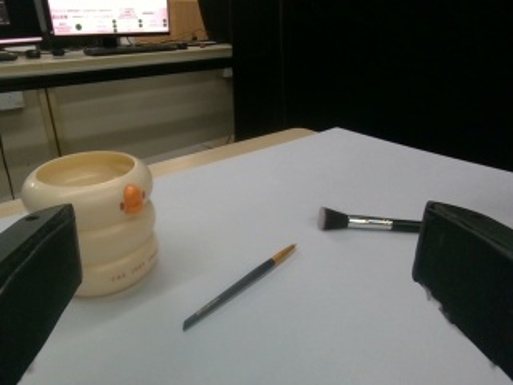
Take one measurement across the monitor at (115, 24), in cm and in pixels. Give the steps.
Actual span ≈ 60.5 cm
Endpoints: (44, 24), (169, 24)
Span in the image = 169 − 44 = 125 px
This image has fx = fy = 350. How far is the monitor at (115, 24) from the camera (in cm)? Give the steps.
Depth = focal length × actual span / span in the image = 350 × 60.5 / 125 = 169.4 cm
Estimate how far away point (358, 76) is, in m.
1.23
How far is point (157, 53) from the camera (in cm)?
161.8
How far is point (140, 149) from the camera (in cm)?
173.5
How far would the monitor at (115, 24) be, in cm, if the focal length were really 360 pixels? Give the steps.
Depth = focal length × actual span / span in the image = 360 × 60.5 / 125 = 174.2 cm
